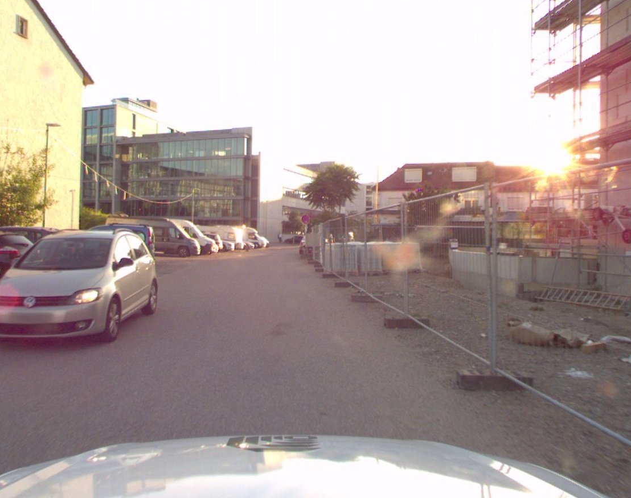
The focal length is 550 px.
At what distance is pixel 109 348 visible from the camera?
23.4 feet

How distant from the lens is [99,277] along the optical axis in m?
7.60

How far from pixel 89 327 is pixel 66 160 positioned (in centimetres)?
2375

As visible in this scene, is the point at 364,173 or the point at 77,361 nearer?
the point at 77,361

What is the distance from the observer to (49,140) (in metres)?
26.6

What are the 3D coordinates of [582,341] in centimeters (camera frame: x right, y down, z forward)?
(337, 116, 749)

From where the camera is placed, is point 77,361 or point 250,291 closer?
point 77,361

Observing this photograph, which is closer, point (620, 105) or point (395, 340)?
point (395, 340)

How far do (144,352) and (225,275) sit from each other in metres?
13.8

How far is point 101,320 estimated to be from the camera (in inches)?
294

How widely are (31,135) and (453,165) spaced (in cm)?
4023

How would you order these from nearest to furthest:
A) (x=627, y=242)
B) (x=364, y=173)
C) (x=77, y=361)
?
(x=77, y=361) → (x=627, y=242) → (x=364, y=173)

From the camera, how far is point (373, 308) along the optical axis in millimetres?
11170

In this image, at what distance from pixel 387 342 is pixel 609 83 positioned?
12.5 m

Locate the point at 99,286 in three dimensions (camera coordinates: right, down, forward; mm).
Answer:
(-3082, 525, 7590)

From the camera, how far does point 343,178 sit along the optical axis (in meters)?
37.1

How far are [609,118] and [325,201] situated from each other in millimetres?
24074

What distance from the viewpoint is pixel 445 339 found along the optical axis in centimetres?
713

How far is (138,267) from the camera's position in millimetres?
8975

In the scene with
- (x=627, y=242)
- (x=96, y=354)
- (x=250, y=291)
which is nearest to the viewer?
(x=96, y=354)

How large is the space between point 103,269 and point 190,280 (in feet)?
32.8

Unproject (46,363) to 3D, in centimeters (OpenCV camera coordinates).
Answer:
(-322, 135, 635)

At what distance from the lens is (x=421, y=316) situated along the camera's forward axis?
29.8ft
